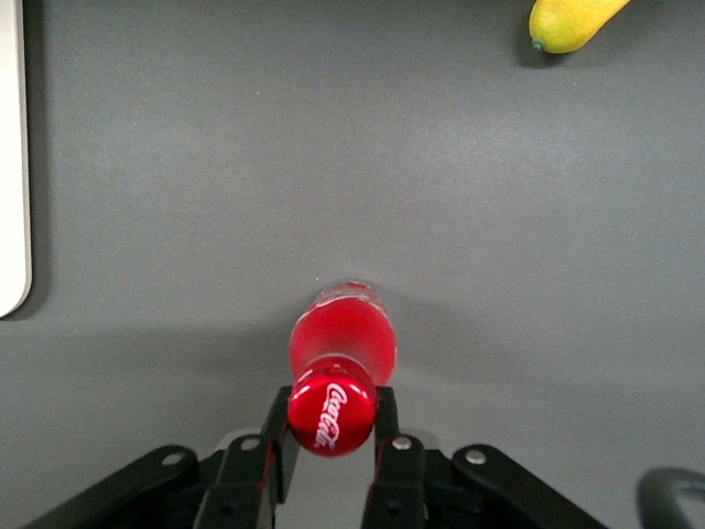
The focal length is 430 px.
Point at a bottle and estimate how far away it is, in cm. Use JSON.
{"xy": [344, 341], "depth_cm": 17.2}
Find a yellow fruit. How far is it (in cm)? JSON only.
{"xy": [562, 24], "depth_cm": 26.2}
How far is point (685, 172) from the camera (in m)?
0.301
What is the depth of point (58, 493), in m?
0.326
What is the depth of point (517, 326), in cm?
31.1
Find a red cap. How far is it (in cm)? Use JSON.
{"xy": [334, 396], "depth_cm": 12.8}
